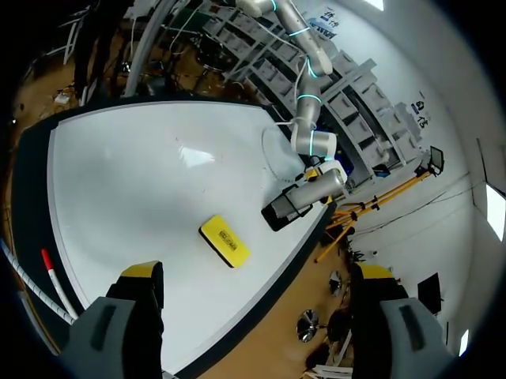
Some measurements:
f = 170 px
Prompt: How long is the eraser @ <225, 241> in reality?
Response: Probably 11.0 cm.

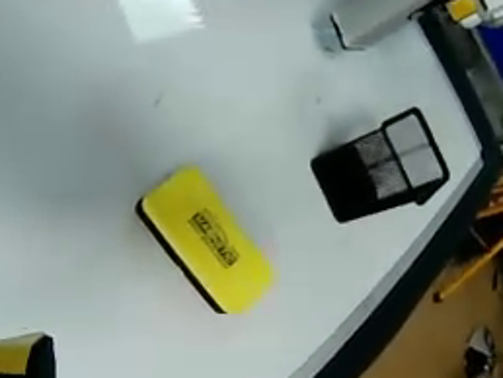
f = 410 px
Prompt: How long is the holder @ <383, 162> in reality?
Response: Probably 12.4 cm.

